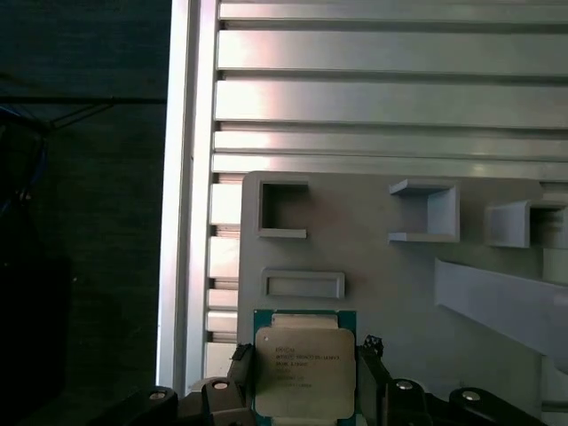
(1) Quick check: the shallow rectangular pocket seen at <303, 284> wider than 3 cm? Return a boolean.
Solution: False
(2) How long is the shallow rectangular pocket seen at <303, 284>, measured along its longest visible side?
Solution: 5.7 cm.
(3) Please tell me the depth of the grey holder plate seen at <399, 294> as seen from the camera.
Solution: 25.3 cm.
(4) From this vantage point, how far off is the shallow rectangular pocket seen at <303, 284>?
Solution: 24.4 cm.
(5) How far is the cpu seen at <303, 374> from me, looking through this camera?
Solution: 15.1 cm.
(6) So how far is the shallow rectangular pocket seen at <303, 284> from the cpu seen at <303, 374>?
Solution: 9.6 cm.
